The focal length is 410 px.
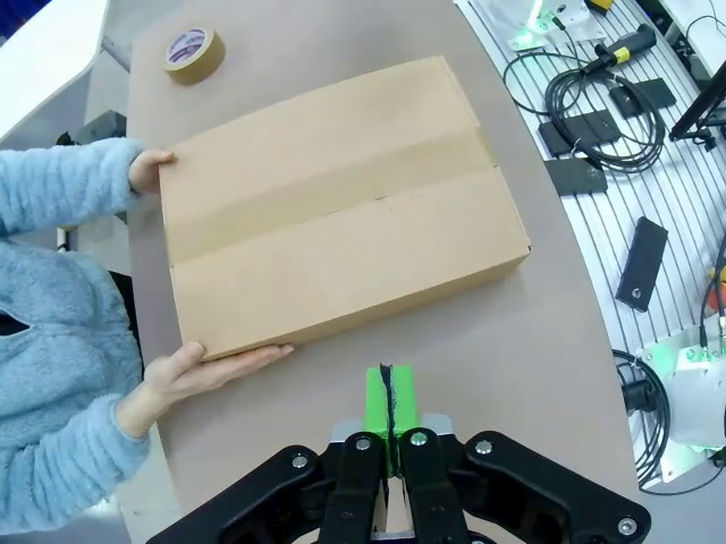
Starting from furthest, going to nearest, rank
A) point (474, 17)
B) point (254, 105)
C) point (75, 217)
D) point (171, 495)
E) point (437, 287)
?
point (171, 495) > point (474, 17) > point (254, 105) > point (75, 217) > point (437, 287)

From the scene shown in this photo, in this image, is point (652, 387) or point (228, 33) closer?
point (652, 387)

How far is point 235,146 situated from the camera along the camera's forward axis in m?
0.438

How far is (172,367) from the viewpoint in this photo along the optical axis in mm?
379

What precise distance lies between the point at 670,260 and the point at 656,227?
2.57 inches

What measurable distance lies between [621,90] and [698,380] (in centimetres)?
53.3

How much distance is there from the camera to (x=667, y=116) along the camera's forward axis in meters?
0.599

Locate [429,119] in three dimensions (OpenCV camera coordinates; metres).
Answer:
(0.071, -0.166, 0.405)

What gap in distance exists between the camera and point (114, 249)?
1581 millimetres

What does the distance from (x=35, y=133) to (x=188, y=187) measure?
250.1cm

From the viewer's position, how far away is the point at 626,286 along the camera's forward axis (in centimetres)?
55.6

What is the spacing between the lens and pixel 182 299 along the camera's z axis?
412 millimetres

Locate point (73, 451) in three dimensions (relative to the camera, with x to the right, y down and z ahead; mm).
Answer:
(-349, 211, 379)

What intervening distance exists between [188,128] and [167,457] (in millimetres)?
495

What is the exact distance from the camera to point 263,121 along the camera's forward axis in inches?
17.29

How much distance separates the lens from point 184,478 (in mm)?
479

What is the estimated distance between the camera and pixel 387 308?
0.416m

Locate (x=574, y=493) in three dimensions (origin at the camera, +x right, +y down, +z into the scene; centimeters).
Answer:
(5.0, 5.0, 7.8)

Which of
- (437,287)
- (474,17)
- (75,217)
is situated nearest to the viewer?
(437,287)

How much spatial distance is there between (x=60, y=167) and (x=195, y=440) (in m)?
0.415

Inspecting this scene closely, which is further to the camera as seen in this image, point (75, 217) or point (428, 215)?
point (75, 217)

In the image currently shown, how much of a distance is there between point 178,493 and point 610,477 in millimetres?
567

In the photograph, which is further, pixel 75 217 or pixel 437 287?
pixel 75 217
